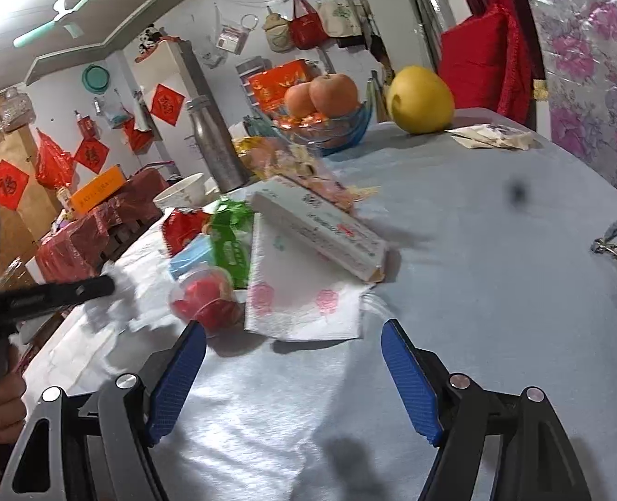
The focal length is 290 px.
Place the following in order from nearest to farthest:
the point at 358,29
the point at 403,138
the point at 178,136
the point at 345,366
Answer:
1. the point at 345,366
2. the point at 403,138
3. the point at 358,29
4. the point at 178,136

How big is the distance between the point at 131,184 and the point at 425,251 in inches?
67.52

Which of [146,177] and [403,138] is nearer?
[403,138]

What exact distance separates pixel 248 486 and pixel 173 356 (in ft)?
0.254

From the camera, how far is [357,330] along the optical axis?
0.503 ft

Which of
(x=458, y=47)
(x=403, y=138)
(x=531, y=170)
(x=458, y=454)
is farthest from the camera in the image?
(x=458, y=47)

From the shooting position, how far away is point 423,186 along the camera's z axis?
10.82 inches

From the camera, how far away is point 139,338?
0.218 m

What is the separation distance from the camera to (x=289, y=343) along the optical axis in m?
0.163

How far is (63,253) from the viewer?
1073 millimetres

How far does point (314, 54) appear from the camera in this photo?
1761 millimetres

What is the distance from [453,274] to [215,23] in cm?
255.6

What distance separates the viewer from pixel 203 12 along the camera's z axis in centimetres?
162.3

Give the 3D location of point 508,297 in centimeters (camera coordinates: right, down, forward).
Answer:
(11.4, 2.7, 13.2)

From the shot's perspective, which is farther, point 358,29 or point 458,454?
point 358,29

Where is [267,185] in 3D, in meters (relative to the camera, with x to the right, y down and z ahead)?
(-0.027, -0.043, 0.183)

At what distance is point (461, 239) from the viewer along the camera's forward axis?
0.616ft

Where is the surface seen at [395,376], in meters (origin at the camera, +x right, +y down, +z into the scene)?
(0.033, 0.048, 0.098)

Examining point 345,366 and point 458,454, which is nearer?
point 458,454

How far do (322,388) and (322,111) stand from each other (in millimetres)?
395

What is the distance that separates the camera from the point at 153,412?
5.9cm

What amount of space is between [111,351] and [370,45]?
2.192 meters

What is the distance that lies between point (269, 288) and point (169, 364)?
0.100 meters
